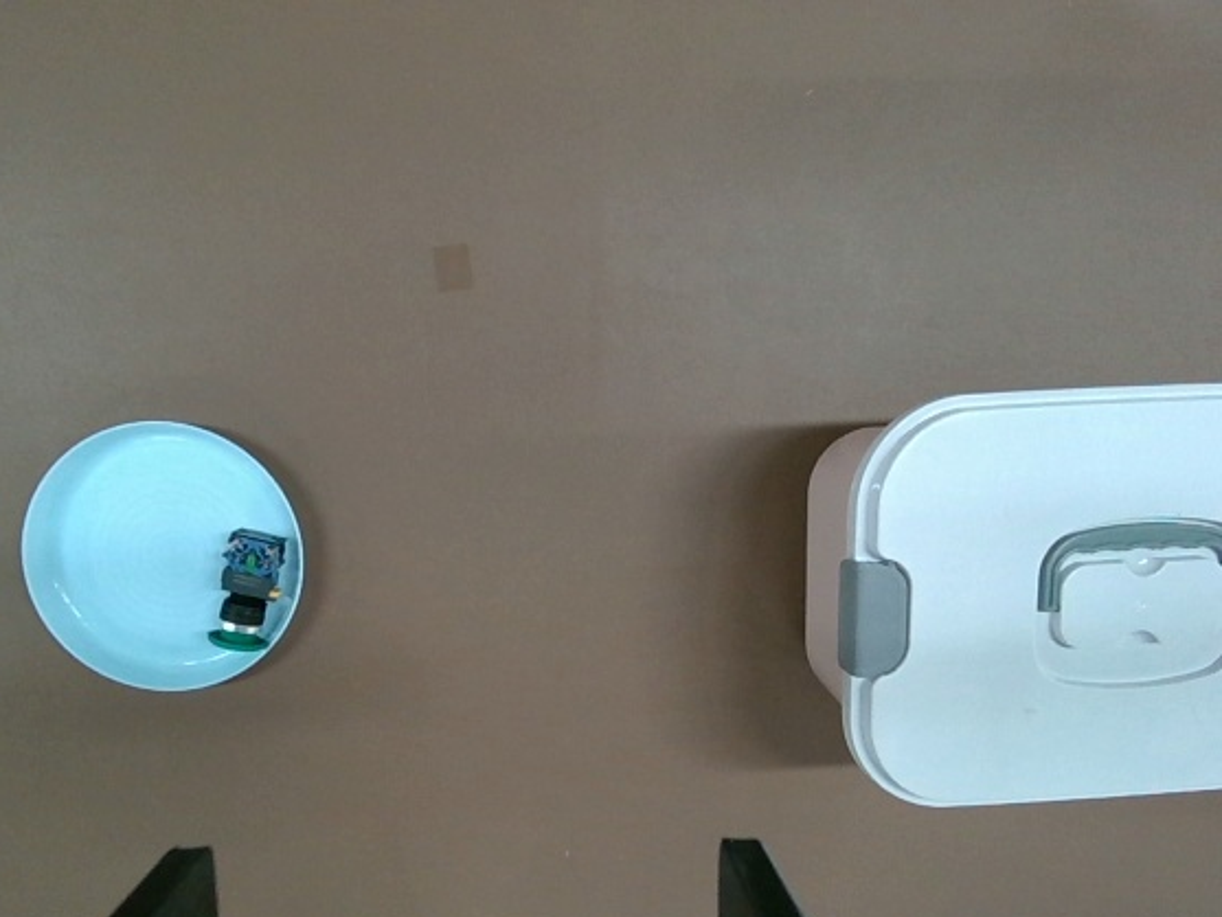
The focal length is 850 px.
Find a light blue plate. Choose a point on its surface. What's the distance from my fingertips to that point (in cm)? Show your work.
Where the fingertips would meet: at (473, 856), depth: about 16.4 cm
Light blue plate: at (137, 510), depth: about 57.4 cm
Forward = object depth - fingertip depth = 57.4 - 16.4 = 41.0 cm
Right of the fingertips: about -25.4 cm
Down from the fingertips: about -8.0 cm
Straight-line distance = sqrt(forward^2 + right^2 + down^2) = sqrt(41.0^2 + (-25.4)^2 + (-8.0)^2) = 48.9 cm
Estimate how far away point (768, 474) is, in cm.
60.0
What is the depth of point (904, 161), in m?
0.570
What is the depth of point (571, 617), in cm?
60.8
